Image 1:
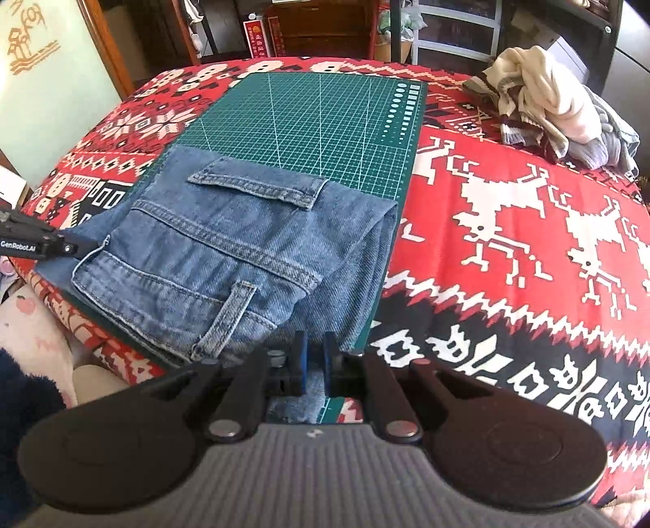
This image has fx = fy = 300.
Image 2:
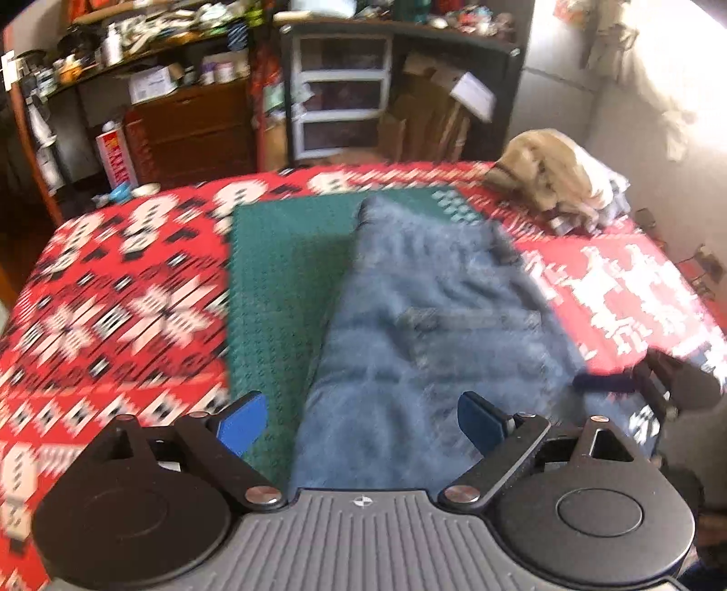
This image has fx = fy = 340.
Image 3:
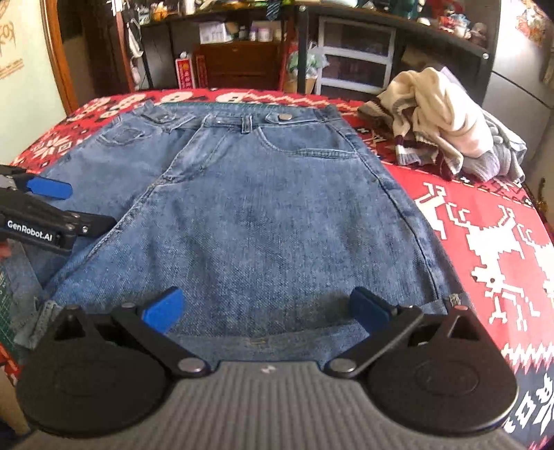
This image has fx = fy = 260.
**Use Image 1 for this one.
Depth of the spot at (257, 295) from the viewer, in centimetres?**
17.9 cm.

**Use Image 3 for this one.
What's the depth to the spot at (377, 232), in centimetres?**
18.2 cm.

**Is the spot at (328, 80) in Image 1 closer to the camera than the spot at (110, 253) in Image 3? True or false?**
False.

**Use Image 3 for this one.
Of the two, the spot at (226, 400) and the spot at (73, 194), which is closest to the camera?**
The spot at (226, 400).

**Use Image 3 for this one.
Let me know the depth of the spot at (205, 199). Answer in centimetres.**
20.7 cm.

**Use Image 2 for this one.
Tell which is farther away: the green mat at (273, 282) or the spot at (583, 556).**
The green mat at (273, 282).

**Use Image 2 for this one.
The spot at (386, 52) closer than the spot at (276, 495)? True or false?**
False.

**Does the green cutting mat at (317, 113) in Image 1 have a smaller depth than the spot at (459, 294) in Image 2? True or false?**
False.

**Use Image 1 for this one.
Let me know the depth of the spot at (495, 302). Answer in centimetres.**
18.6 cm.

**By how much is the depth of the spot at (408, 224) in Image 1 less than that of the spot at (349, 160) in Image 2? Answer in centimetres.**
121.1 cm.

